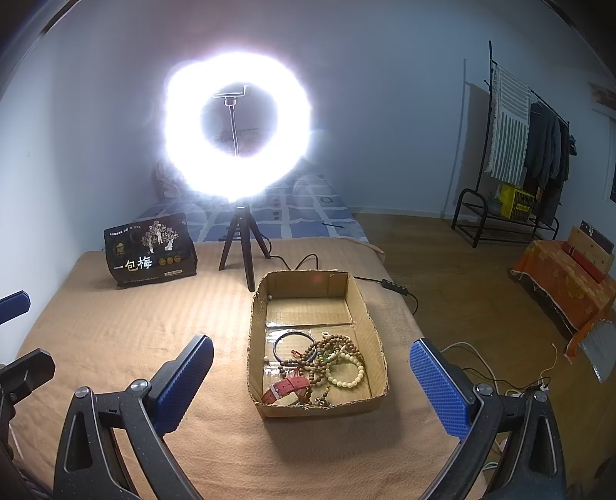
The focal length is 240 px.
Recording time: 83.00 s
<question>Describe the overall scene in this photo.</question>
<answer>A bright ring light stands on a surface covered with a tan cloth, next to a black printed package and an open cardboard box of beaded jewelry. Black and blue gripper jaws reach in from the bottom of the view. Behind them are a blue patterned bedspread, a wooden floor and a rack with hanging clothes.</answer>
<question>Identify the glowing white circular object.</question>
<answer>It is a ring light that is switched on.</answer>
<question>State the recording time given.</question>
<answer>The recording time is 83.00 s.</answer>
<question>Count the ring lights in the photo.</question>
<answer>One ring light.</answer>
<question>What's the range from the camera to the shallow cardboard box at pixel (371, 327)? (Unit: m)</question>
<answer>0.347</answer>
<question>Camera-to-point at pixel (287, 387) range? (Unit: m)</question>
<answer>0.255</answer>
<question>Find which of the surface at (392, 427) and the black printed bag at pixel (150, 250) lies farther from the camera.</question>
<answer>black printed bag at pixel (150, 250)</answer>
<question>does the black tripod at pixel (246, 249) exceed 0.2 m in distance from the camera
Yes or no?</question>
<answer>yes</answer>
